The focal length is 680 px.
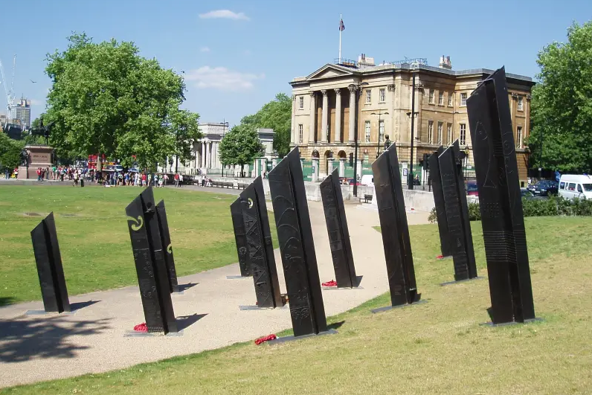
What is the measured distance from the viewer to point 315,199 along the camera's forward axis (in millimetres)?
53299

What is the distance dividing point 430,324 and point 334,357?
2200 mm

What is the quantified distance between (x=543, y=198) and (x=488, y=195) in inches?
861

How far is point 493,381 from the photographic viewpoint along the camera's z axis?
23.1ft

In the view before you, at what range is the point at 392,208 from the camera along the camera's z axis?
13.9 metres

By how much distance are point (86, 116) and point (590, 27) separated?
48.3 m

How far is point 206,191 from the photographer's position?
213 ft

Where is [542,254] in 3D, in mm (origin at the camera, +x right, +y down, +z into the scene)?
(6584, 1530, 18180)

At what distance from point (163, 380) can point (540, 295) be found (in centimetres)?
695

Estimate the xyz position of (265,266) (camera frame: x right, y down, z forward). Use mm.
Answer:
(-667, 1533, 15165)

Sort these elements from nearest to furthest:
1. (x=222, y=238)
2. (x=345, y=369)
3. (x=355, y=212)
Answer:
1. (x=345, y=369)
2. (x=222, y=238)
3. (x=355, y=212)

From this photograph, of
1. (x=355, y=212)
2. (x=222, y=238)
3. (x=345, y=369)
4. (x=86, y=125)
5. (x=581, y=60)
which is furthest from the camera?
(x=86, y=125)

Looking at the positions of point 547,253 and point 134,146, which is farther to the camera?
point 134,146

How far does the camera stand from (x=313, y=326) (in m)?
11.7

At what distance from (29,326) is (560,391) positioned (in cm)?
1046

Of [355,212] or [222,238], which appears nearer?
[222,238]

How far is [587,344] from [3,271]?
16853 millimetres

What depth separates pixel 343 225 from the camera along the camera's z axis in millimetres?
18146

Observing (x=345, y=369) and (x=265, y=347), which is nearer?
(x=345, y=369)

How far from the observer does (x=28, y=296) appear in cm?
1668

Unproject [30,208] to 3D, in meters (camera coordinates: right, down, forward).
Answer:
(-14.63, 0.62, 37.90)

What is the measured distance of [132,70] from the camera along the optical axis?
74026 mm

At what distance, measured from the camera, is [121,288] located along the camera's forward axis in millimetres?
17817
